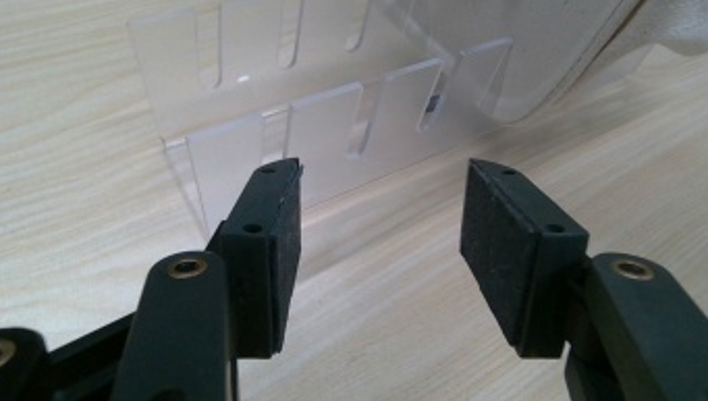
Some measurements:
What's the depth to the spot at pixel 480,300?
19.3 centimeters
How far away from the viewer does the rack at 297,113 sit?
15.3 centimeters
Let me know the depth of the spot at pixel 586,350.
7.4 centimeters
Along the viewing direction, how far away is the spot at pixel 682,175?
25.7 centimeters
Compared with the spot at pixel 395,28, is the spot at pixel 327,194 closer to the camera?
yes
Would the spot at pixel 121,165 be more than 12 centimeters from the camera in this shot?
yes
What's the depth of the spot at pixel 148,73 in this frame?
18.4 centimeters
